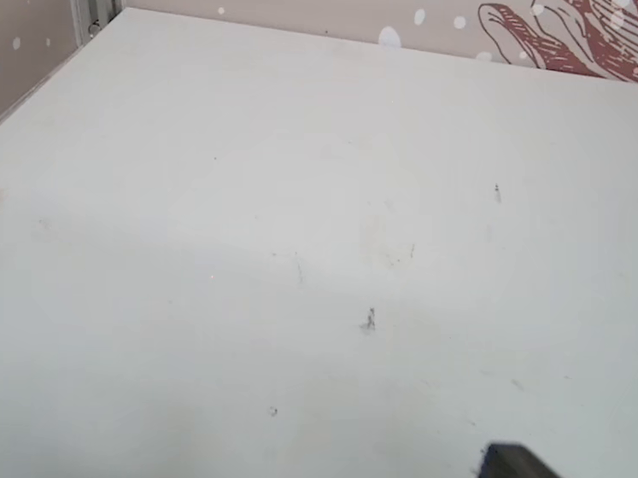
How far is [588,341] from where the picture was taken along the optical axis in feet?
0.885

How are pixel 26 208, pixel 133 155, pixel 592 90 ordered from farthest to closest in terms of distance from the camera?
pixel 592 90
pixel 133 155
pixel 26 208

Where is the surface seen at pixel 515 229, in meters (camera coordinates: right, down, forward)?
(0.094, -0.007, 0.312)

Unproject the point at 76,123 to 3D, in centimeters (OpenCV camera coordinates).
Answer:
(-15.3, -6.7, 33.5)

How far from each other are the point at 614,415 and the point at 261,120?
220mm

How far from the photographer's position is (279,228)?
29.3cm

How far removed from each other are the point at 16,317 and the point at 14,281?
0.76 inches

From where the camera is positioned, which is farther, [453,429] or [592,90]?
[592,90]

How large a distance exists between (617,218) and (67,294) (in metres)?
0.274

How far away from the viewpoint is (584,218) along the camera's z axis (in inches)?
12.76

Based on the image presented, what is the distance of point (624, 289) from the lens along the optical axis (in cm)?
29.3

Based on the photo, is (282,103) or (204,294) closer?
(204,294)

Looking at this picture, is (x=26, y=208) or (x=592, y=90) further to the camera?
(x=592, y=90)

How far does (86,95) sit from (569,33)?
36.6cm

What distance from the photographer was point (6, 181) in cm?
29.2

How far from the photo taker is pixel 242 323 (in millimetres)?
250

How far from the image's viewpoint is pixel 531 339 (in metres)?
0.266

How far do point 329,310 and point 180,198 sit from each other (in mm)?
98

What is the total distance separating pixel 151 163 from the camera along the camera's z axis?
1.033 feet

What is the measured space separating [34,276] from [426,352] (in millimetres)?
173

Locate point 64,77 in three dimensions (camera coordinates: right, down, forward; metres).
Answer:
(-0.179, -0.105, 0.368)

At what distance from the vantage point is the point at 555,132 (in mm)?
379

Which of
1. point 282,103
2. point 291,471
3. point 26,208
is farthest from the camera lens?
point 282,103
